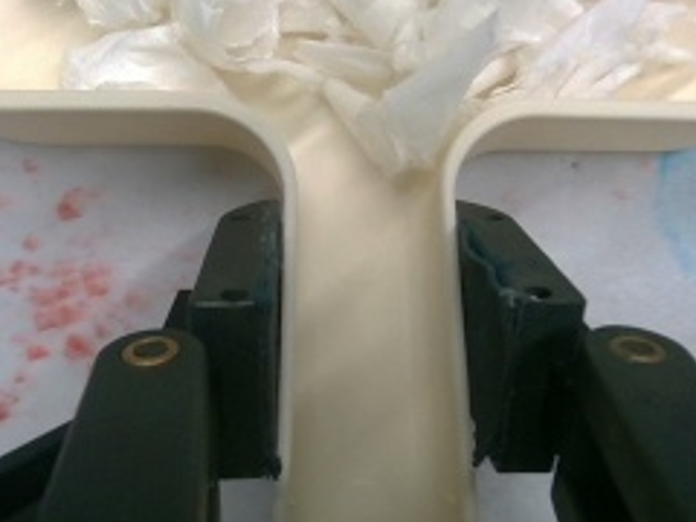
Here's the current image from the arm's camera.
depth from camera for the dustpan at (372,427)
about 3.7 in

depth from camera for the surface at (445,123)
about 3.9 in

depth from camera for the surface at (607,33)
about 4.3 in

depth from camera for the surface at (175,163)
about 4.5 in

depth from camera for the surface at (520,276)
about 3.0 in

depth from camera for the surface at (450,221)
about 3.7 in

